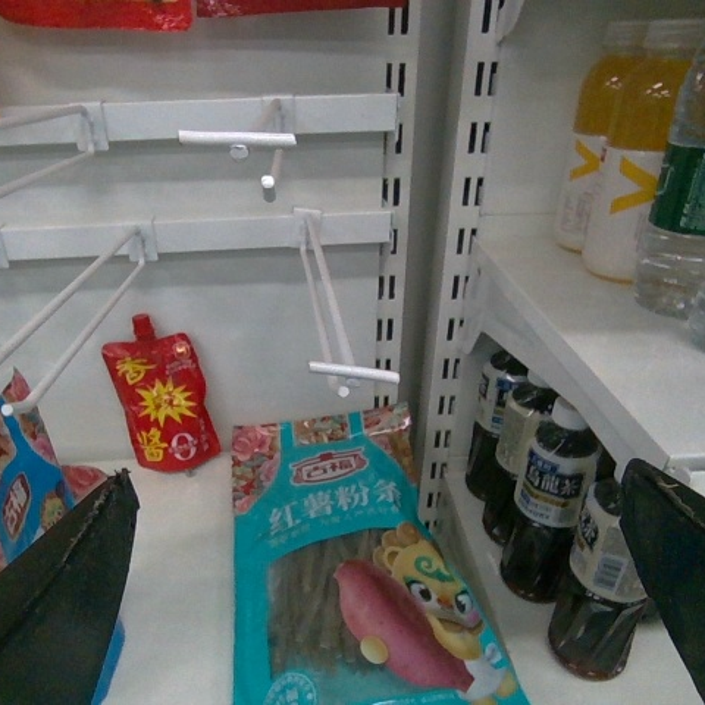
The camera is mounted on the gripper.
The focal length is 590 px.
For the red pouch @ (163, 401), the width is 8.9 centimetres.
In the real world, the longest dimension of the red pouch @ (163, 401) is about 17.4 centimetres.
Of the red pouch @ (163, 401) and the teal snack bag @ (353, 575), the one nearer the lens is the teal snack bag.
